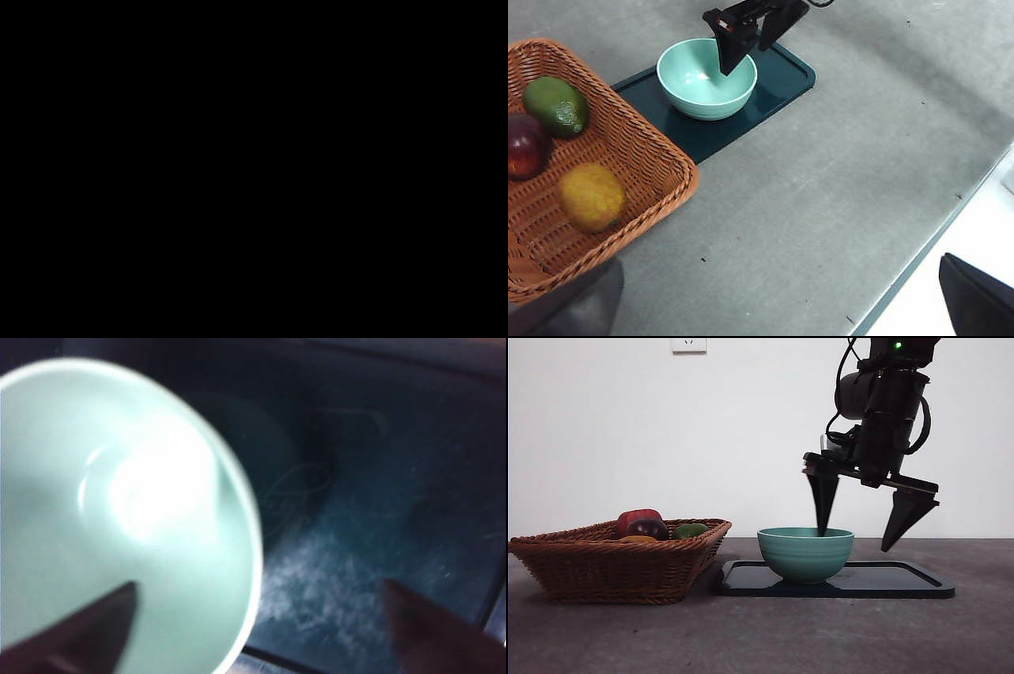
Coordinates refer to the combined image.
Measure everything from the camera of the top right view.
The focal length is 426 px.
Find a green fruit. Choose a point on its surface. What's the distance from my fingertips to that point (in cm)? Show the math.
Where the fingertips would meet: pixel (786, 267), depth: about 12.3 cm
Green fruit: pixel (557, 106), depth: about 45.2 cm
Forward = object depth - fingertip depth = 45.2 - 12.3 = 32.9 cm
Right of the fingertips: about -23.9 cm
Down from the fingertips: about -9.1 cm
Straight-line distance = sqrt(forward^2 + right^2 + down^2) = sqrt(32.9^2 + (-23.9)^2 + (-9.1)^2) = 41.7 cm
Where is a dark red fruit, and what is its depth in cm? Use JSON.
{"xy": [518, 145], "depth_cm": 41.6}
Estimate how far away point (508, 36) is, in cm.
59.2
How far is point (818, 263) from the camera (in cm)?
45.0
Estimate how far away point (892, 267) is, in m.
0.458
